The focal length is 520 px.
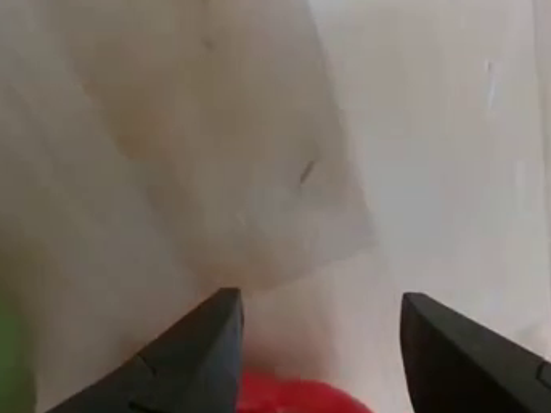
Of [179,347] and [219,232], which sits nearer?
[179,347]

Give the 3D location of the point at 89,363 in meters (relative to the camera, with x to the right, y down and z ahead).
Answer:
(-0.050, 0.042, 0.139)

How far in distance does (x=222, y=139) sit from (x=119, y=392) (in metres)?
0.064

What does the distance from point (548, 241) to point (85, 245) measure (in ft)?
0.405

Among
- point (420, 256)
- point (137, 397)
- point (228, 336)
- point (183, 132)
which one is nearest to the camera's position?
point (137, 397)

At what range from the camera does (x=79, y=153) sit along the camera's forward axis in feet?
0.364

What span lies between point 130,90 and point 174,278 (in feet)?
0.158

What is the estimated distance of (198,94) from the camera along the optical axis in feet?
0.358

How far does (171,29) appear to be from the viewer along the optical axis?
0.336 ft

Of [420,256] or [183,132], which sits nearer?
[183,132]

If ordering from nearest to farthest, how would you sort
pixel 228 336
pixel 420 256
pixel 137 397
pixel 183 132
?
pixel 137 397, pixel 228 336, pixel 183 132, pixel 420 256

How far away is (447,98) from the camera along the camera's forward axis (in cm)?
11.9

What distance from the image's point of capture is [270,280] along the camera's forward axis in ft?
0.443

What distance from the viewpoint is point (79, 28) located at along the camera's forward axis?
0.100 meters

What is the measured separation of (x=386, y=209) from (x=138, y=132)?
0.204ft

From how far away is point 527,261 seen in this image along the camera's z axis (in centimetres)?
14.7

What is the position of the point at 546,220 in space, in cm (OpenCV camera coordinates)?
(7.4, 0.4, 14.1)

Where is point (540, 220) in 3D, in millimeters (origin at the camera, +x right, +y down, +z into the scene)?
(72, 4, 140)

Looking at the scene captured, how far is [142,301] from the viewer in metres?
0.132

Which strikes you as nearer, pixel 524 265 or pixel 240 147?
pixel 240 147

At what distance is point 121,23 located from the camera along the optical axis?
0.100 metres

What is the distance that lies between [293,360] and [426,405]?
6.4 centimetres

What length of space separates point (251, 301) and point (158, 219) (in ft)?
0.113
